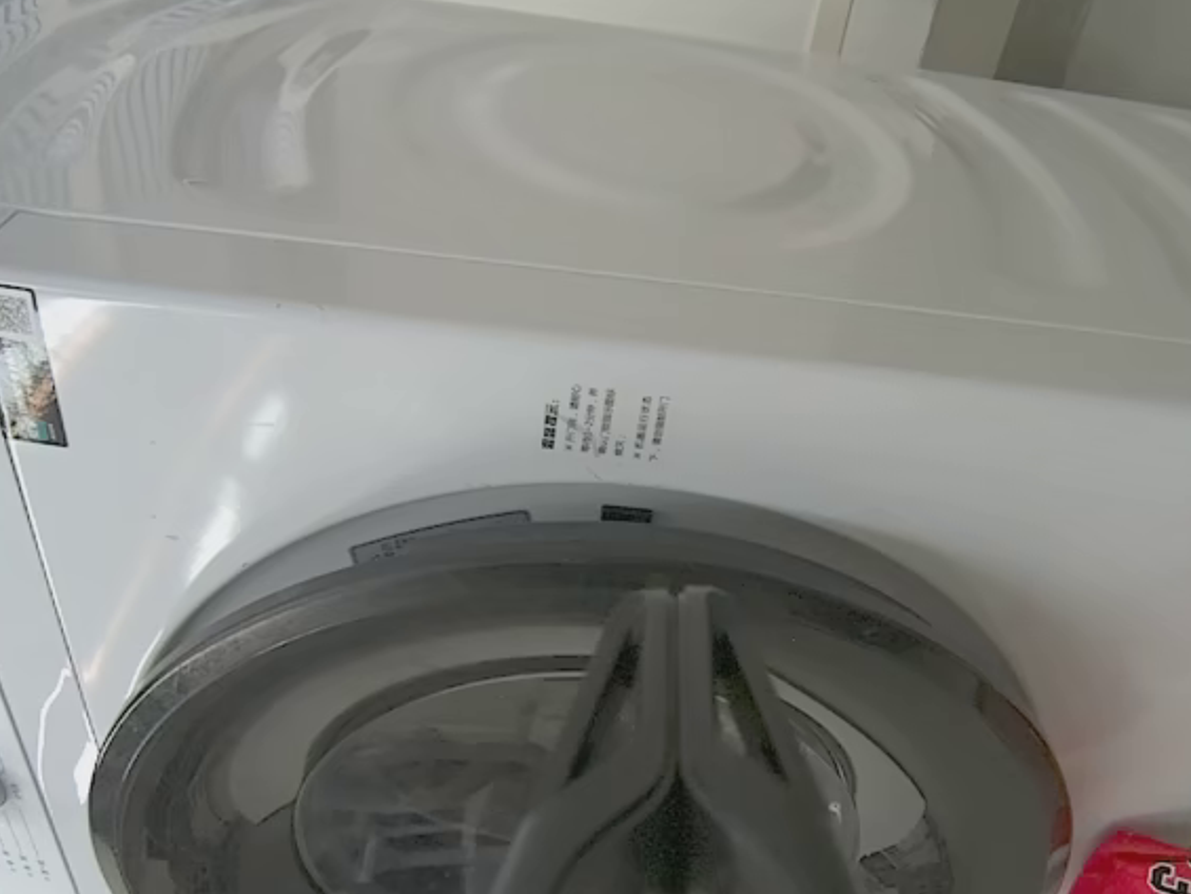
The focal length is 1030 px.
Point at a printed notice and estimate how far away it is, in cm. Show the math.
Position in the image: (603, 420)
Endpoints: (543, 416), (667, 430)
Span in pixels = sqrt((667 - 543)^2 + (430 - 416)^2) = 125 px
Physical span: about 5.0 cm
Depth = focal length * physical span / span in pixels = 1030 * 5.0 / 125 = 41.2 cm
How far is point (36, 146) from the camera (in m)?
0.459
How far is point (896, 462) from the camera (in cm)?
42.4
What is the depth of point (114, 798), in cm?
48.5
